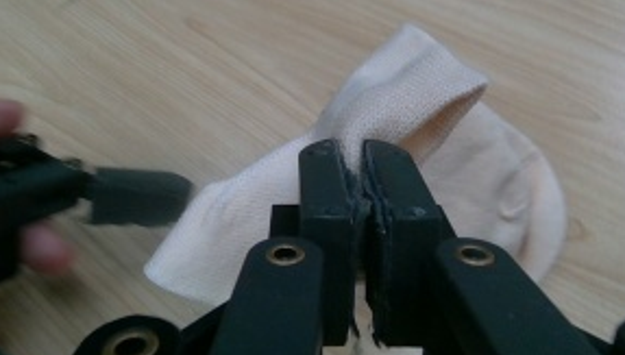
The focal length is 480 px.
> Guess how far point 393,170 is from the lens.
~90 millimetres.
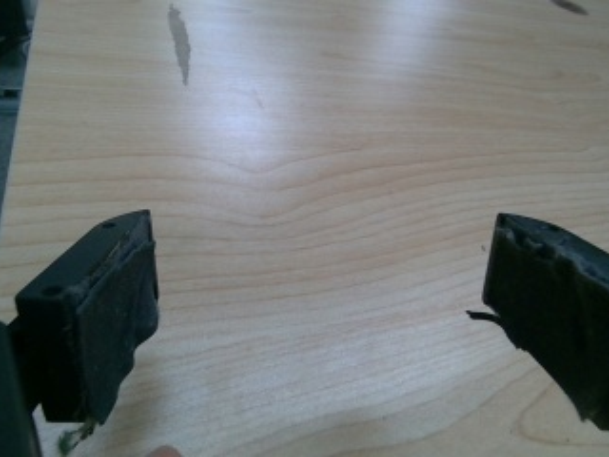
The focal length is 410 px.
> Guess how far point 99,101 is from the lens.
~176 millimetres.
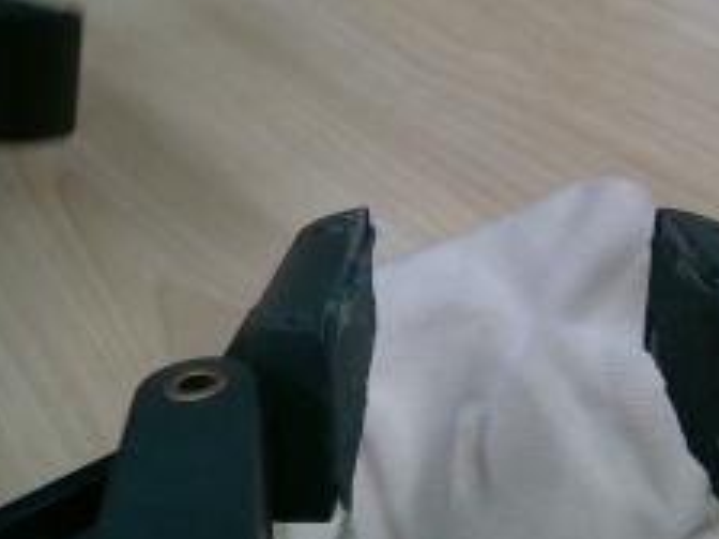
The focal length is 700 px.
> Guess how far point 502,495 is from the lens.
~142 millimetres.
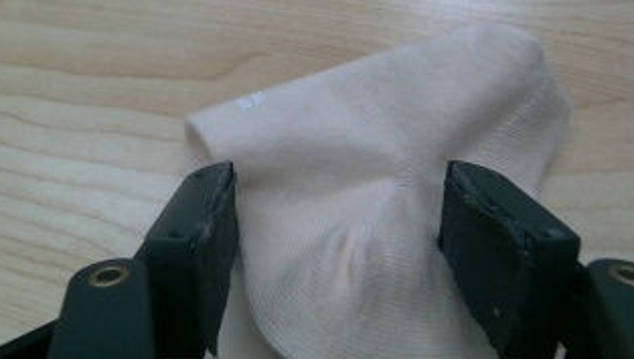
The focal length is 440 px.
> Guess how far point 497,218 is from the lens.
~73 millimetres.
